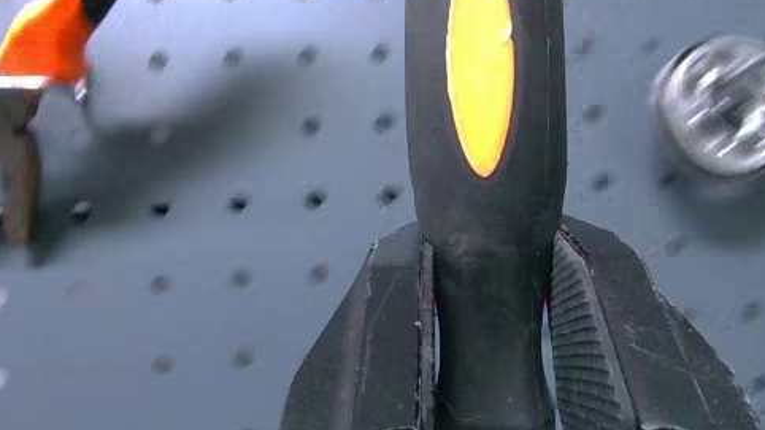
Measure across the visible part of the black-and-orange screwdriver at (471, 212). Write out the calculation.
Real size ≈ 2.0 cm
Endpoints: (418, 214), (561, 210)
Size in pixels = √((561 - 418)² + (214 - 210)²) = 143 px
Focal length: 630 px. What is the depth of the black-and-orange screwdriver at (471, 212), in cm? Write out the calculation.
Distance from the camera = focal length × real size / size in pixels = 630 × 2.0 / 143 = 8.8 cm
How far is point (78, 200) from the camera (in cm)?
20.7
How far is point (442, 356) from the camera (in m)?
0.090
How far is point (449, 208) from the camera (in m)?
0.087
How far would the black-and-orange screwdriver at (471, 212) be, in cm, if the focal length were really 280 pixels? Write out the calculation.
Distance from the camera = focal length × real size / size in pixels = 280 × 2.0 / 143 = 3.9 cm
